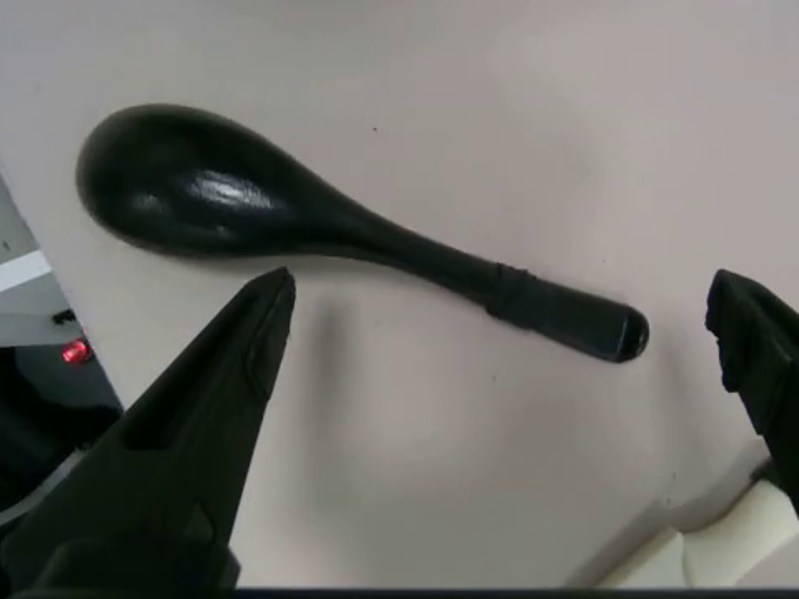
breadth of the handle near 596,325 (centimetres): 1.4
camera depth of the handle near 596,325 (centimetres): 14.7
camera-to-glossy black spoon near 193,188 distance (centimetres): 12.2
